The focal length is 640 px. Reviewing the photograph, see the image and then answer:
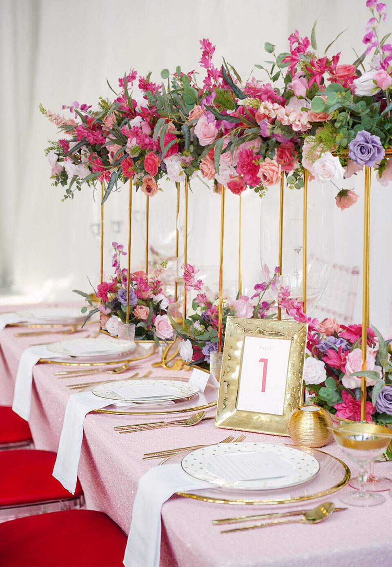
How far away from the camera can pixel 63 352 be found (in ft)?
6.63

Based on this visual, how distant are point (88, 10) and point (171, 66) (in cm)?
96

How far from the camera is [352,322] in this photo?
4.29 metres

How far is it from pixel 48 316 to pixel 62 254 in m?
3.58

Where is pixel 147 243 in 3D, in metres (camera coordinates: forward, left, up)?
(2.29, 0.17, 0.14)

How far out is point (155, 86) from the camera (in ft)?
5.66

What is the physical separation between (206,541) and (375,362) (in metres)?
0.56

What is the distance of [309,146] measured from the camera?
124 centimetres

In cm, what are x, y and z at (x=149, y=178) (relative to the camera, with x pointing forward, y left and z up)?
(190, 14, 31)

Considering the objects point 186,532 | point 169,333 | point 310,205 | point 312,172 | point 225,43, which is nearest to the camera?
point 186,532

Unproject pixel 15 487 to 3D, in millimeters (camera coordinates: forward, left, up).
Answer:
(1705, 478, -542)

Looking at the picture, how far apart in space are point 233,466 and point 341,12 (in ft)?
15.0

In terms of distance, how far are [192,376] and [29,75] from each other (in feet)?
16.7

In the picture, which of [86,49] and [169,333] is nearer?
[169,333]

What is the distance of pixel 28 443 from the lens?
2.23 m

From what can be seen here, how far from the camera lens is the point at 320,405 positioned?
4.35ft

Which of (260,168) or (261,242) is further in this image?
(261,242)

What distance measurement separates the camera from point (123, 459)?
1189mm

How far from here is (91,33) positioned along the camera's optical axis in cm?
598

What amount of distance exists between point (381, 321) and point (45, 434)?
3065 millimetres

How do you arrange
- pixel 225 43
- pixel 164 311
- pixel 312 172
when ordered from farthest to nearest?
1. pixel 225 43
2. pixel 164 311
3. pixel 312 172

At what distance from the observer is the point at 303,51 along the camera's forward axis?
1.24 m
